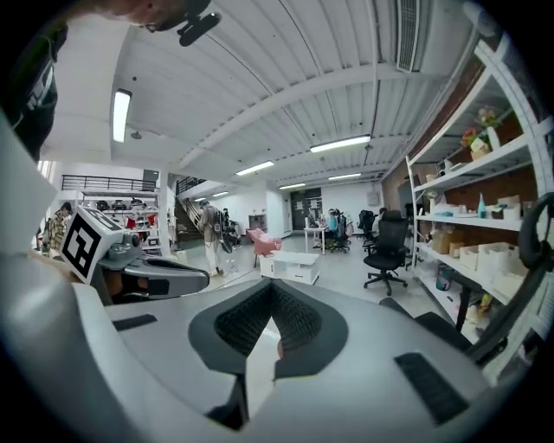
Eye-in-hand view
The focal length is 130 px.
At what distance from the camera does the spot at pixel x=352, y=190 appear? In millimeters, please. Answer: The camera is separated from the spot at pixel x=352, y=190 by 5313 millimeters.
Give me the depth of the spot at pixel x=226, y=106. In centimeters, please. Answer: The distance from the camera to the spot at pixel x=226, y=106 is 165.7 centimeters.
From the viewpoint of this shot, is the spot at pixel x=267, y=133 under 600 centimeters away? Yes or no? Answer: Yes.
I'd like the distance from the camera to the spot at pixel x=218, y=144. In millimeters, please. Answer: The spot at pixel x=218, y=144 appears at a camera distance of 2732 millimeters.
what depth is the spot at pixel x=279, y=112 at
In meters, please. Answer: The spot at pixel x=279, y=112 sits 1.932 meters from the camera.
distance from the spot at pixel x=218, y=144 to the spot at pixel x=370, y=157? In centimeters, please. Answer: The spot at pixel x=370, y=157 lies at a distance from the spot at pixel x=218, y=144 of about 464.1 centimeters.
